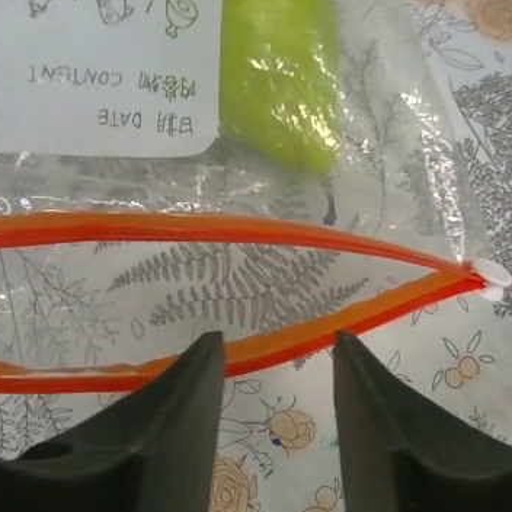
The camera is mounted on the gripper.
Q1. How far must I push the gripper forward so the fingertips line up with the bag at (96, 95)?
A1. approx. 5.4 cm

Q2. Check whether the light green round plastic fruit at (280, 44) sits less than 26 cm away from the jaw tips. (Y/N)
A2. Y

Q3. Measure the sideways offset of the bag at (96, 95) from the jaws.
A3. 4.9 cm to the left

